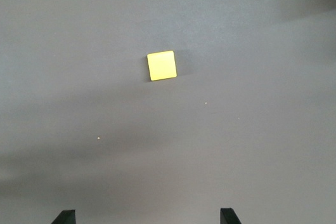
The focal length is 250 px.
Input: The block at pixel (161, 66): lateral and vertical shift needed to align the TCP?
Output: About 0.9 centimetres to the right and 13.3 centimetres up.
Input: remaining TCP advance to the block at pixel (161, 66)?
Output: I'd say 31.5 centimetres.
